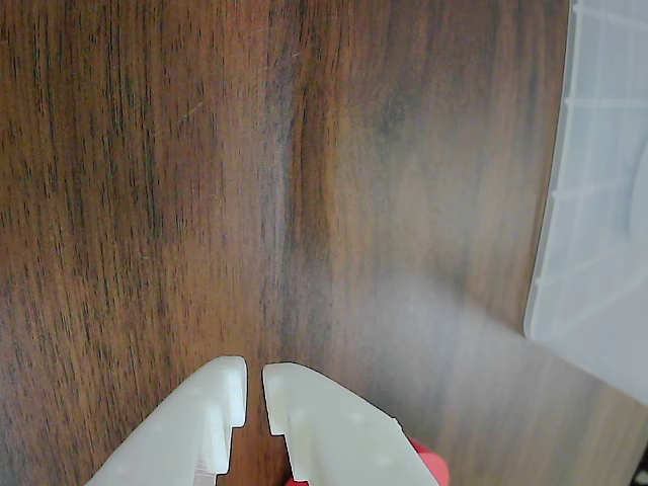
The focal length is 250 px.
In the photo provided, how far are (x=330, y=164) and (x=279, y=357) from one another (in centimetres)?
13.2

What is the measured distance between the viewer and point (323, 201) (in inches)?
6.18

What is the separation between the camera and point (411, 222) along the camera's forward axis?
187 millimetres

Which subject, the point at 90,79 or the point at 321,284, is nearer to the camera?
the point at 90,79

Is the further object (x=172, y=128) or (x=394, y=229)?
(x=394, y=229)

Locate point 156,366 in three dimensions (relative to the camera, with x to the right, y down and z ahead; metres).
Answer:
(-0.090, 0.069, 0.140)

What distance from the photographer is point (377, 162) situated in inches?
6.58

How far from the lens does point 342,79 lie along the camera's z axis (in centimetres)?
14.7

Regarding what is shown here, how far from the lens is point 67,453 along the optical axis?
0.431 feet

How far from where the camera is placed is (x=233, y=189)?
13.6 cm

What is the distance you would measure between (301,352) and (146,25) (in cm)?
19.6

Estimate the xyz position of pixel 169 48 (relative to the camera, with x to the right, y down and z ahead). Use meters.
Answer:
(-0.068, -0.090, 0.113)

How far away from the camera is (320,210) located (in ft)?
0.516

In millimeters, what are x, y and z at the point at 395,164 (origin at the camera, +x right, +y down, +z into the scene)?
(55, -54, 173)

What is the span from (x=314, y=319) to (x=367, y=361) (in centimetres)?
6.4

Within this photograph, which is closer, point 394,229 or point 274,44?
point 274,44

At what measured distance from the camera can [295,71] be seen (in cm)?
13.6

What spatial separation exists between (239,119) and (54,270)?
0.113 m

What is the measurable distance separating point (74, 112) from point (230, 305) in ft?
0.379

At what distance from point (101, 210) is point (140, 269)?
33mm

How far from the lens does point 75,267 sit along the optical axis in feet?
0.382
